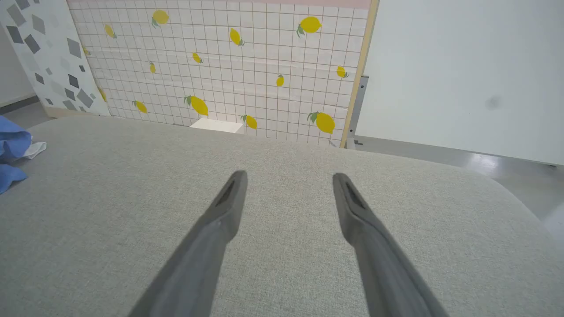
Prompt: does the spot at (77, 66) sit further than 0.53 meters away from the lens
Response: Yes.

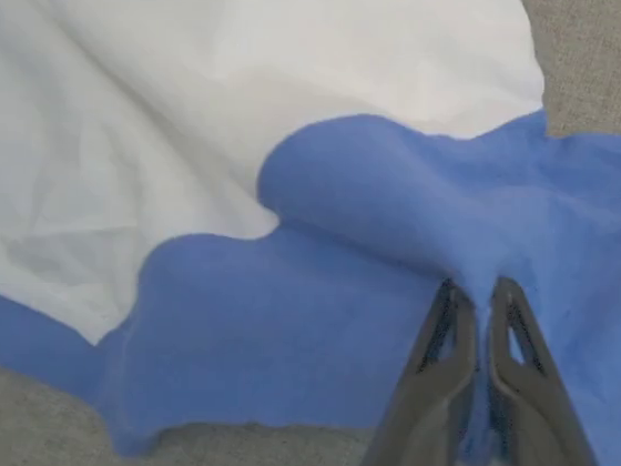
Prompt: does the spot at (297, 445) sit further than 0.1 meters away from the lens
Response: Yes.

